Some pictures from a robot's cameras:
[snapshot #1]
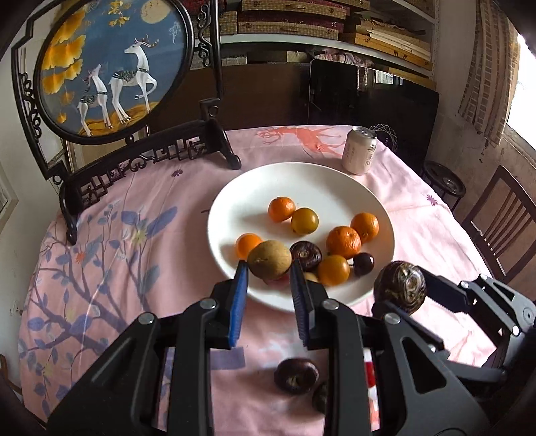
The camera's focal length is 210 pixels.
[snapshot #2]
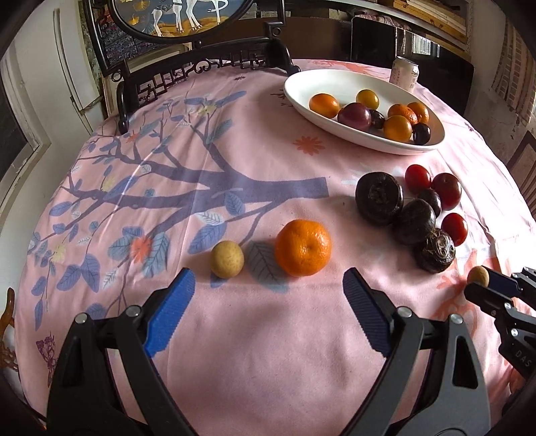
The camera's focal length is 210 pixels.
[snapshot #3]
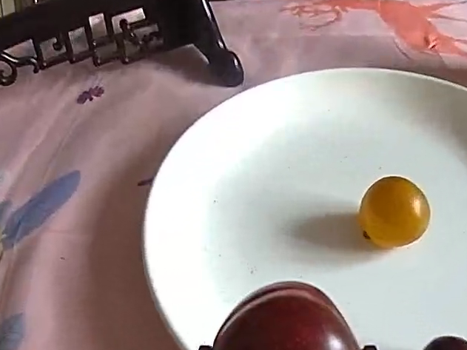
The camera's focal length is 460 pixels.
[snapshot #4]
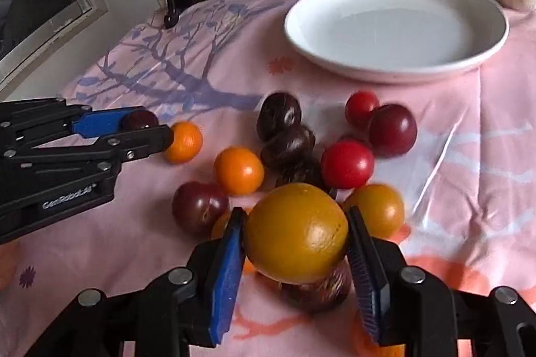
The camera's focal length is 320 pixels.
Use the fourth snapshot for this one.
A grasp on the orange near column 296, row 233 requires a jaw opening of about 3.4 cm.
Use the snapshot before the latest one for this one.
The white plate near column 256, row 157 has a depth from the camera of 27.8 cm.
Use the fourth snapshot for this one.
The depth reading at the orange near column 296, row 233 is 9.7 cm.
